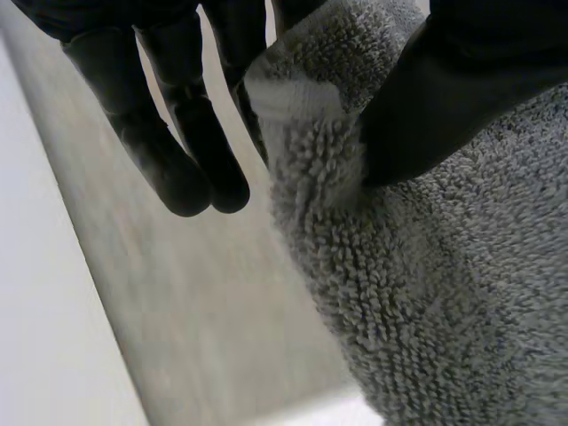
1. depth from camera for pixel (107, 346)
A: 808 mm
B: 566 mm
B
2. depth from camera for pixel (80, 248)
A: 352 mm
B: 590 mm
B
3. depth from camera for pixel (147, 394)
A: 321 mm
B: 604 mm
B
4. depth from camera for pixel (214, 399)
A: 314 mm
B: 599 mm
B
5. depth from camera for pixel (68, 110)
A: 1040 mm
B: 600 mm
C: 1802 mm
B
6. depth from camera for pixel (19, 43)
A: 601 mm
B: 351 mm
A
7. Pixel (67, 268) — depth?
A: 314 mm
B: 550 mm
B
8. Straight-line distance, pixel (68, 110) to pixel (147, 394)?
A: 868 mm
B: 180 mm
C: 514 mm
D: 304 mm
C
